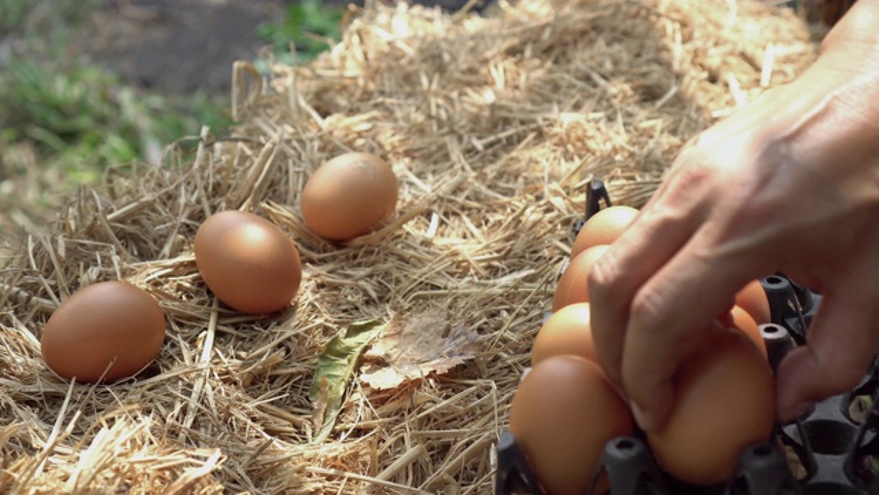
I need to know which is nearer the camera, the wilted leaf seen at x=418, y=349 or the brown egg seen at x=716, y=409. the brown egg
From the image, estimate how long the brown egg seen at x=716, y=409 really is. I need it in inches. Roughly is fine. approximately 2 inches
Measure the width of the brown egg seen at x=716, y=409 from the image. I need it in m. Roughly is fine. approximately 0.04 metres
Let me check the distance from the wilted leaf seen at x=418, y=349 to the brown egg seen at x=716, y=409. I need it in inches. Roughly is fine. approximately 8 inches
